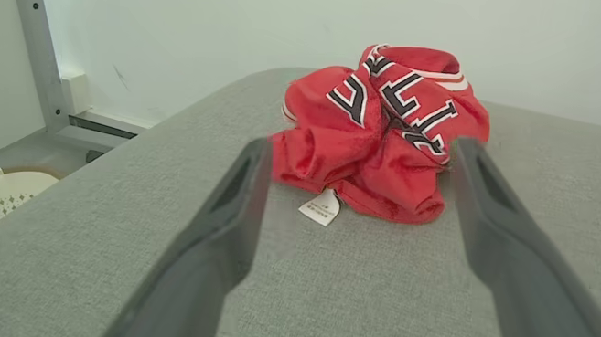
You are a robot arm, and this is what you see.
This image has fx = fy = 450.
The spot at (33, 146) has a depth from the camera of 1.020 m.
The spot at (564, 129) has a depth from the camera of 0.448 m.
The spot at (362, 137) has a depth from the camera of 0.293 m.
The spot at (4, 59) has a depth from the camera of 0.910 m.
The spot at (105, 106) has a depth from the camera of 1.088 m.
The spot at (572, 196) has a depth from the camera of 0.335 m.
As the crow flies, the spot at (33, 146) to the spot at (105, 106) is 0.171 m.
